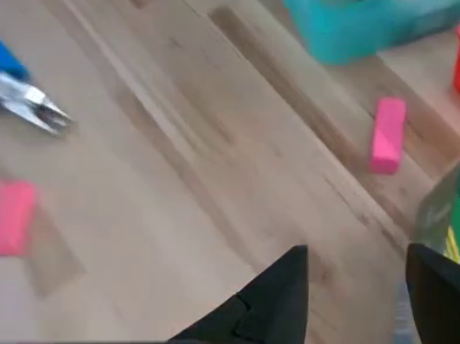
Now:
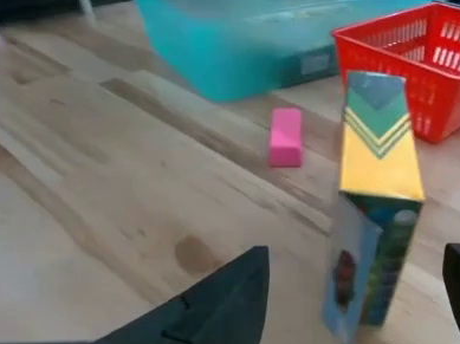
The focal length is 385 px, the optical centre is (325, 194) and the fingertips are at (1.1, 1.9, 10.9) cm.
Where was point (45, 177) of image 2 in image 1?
[186, 154]
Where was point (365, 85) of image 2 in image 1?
out of view
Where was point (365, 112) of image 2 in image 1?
out of view
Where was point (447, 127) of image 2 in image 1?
out of view
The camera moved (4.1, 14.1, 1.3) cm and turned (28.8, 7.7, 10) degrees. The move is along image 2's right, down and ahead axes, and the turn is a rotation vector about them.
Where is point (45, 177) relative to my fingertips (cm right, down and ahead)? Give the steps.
Match in image 1: (186, 154)
Lens distortion: small
Corrected for the turn = (186, 154) rotated by (-28.8, -7.7, -10) degrees = (119, 396)
Disparity in y = 396 − 177 = 219 px
Pixels from centre = 396 − 194 = 202 px
Depth = (focal length × move down − pixels from centre × move ahead) / disparity = (385 × 14.1 − 202 × 1.3) / 219 = (5428.5 − 262.6) / 219 = 5165.9 / 219 = 23.6 cm
Right of the camera ≈ -17.4 cm
Down from the camera ≈ -1.0 cm
Offset = (right, down, depth) − fingertips = (-17.4, -1.0, 23.6) − (1.1, 1.9, 10.9) = (-18.5, -2.9, 12.7) cm
Between the fingers? no
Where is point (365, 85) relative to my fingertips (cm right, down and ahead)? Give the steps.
Match in image 1: out of view, so can't triangulate
Depth by eye ≈ 18.0 cm
Right of the camera = (x − centre x) × depth / focal length = (365 − 325) × 18.0 / 385 = 1.9 cm
Down from the camera = (y − centre y) × depth / focal length = (85 − 194) × 18.0 / 385 = -5.1 cm
Offset = (right, down, depth) − fingertips = (1.9, -5.1, 18.0) − (1.1, 1.9, 10.9) = (0.8, -7.0, 7.1) cm
Between the fingers? no
